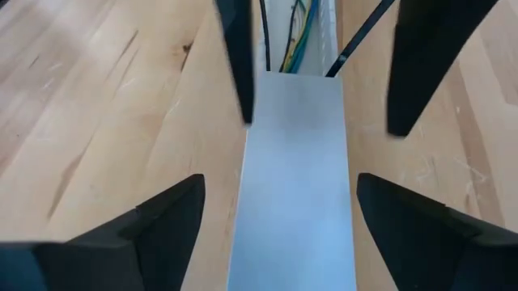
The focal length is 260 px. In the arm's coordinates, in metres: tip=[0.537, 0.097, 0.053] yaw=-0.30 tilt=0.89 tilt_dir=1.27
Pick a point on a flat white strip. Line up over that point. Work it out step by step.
Flat white strip: pixel (293, 162)
Spot straight below the gripper: (283, 193)
Error right in the image ≈ 0.005 m
Error up in the image ≈ 0.015 m
Image right, in the arm's axes = (cos(yaw), sin(yaw)) = (cos(-0.30), sin(-0.30)) = (0.955, -0.296)
Image up, in the arm's axes = (-sin(yaw), cos(yaw)) = (0.296, 0.955)
Move = error right · image right + error up · image up = 0.005 · (0.955, -0.296) + 0.015 · (0.296, 0.955) = (0.009, 0.013) m
New position = tip + move = (0.537, 0.097) + (0.009, 0.013) = (0.546, 0.110) m
Distance to move = √(0.009² + 0.013²) = 0.016 m
Lined up before the move (within 0.02 m)? 0.016 < 0.02, so yes
